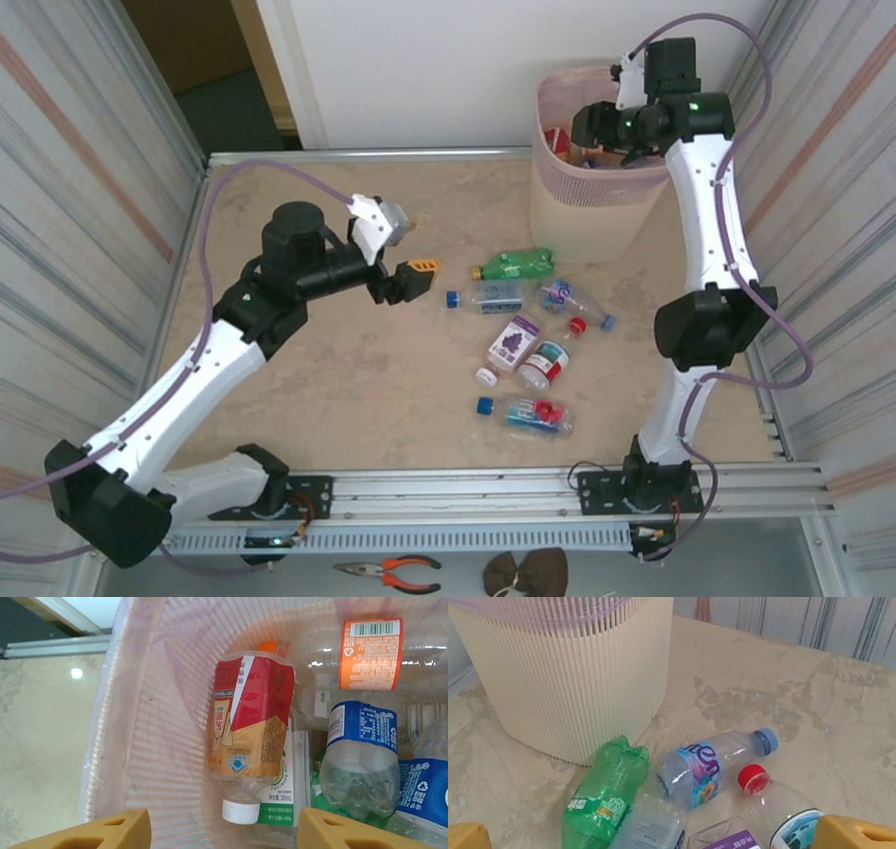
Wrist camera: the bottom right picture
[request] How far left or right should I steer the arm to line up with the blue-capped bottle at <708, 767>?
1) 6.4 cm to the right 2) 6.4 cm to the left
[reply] 1
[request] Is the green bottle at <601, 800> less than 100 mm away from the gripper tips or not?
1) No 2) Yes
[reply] 1
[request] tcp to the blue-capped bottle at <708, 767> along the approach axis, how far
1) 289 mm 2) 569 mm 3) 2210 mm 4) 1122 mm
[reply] 1
